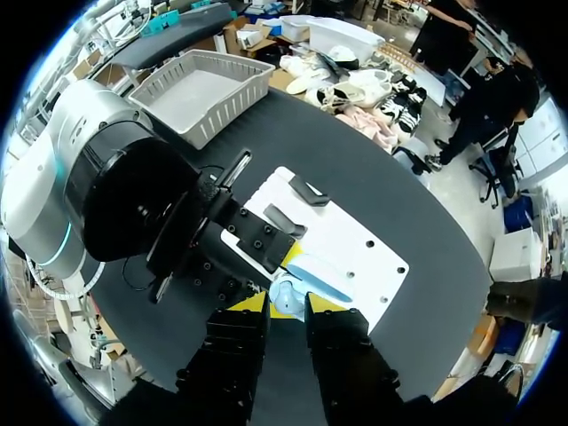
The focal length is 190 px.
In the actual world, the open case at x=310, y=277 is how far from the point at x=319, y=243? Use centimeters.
18.0 centimeters
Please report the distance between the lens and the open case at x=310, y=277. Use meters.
0.111 meters
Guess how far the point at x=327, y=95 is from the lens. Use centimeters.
58.3 centimeters
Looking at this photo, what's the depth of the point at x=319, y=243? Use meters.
0.288 meters
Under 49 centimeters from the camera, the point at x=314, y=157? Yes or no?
yes
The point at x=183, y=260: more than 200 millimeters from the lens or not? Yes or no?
no
